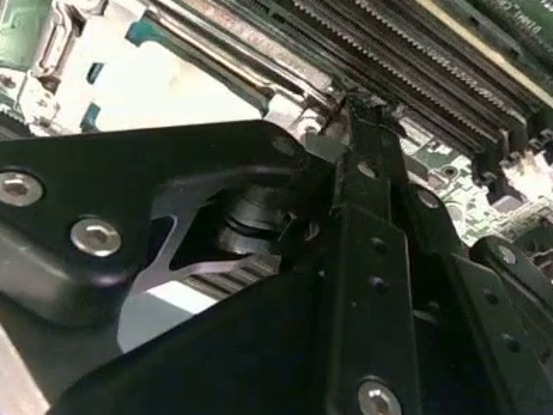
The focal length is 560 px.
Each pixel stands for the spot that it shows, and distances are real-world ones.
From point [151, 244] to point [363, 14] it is 0.077 m.
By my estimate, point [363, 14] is 0.132 m from the camera.
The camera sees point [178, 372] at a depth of 0.066 m.
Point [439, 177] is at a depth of 0.171 m.
